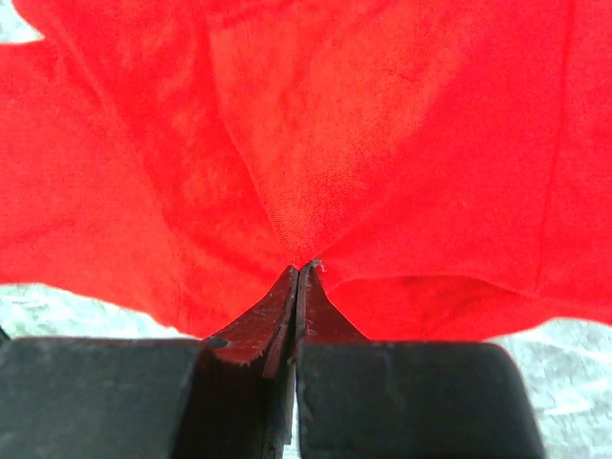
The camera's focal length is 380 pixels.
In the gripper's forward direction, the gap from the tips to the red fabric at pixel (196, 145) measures 10.1 cm.
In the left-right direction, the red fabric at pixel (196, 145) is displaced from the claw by 6.6 cm to the left.
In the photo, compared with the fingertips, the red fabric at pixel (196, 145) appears higher.
